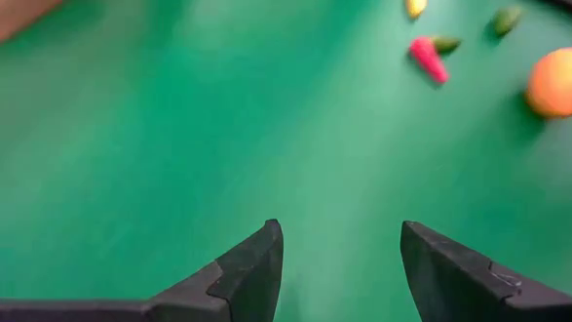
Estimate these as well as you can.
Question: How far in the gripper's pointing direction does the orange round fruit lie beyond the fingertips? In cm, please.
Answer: About 21.1 centimetres

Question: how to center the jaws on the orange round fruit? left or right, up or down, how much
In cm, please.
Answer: 22.4 centimetres right and 3.5 centimetres up

